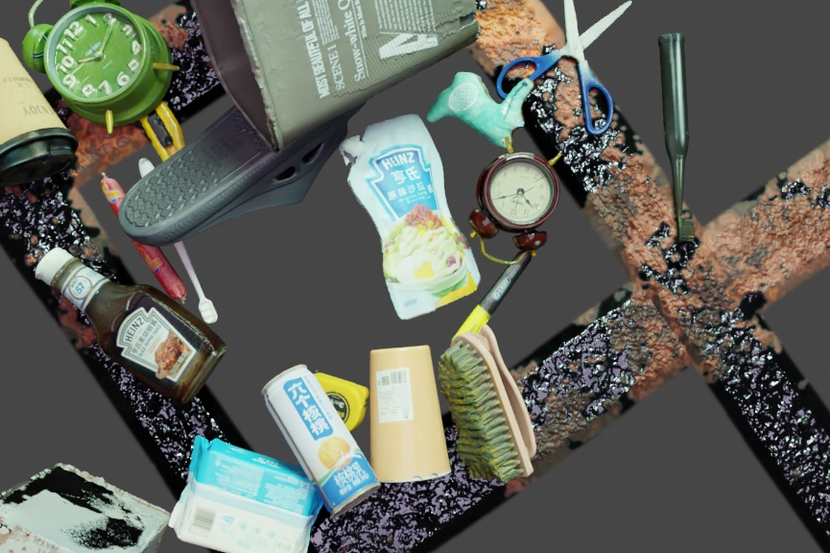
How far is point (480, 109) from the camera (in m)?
0.873
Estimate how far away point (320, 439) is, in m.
0.792
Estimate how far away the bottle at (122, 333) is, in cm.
86.0
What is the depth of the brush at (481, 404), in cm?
85.4
